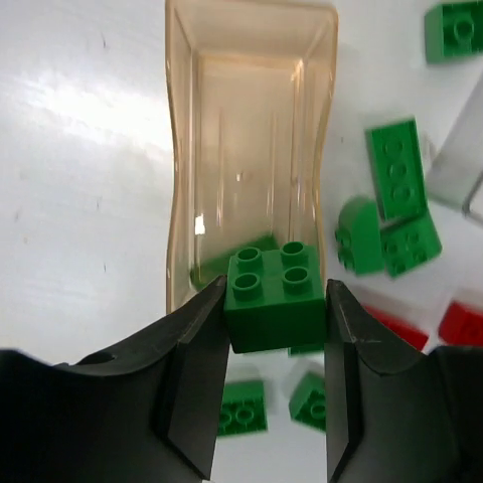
Is the curved green brick at (358, 228)'s width under 0.06 m? -> yes
Looking at this picture, how long is the curved green brick at (358, 228), in m? -> ~0.051 m
What's the z-distance of the curved green brick at (358, 228) from the camera, in m? -> ~0.251 m
